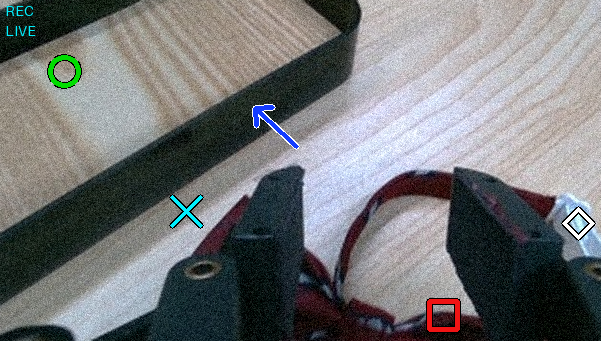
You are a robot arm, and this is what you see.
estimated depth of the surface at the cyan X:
6.4 inches
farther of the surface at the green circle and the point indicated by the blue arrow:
The surface at the green circle
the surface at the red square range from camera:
4.4 inches
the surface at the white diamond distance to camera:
5.6 inches
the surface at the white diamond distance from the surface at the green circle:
8.5 inches
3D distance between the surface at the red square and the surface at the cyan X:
3.9 inches
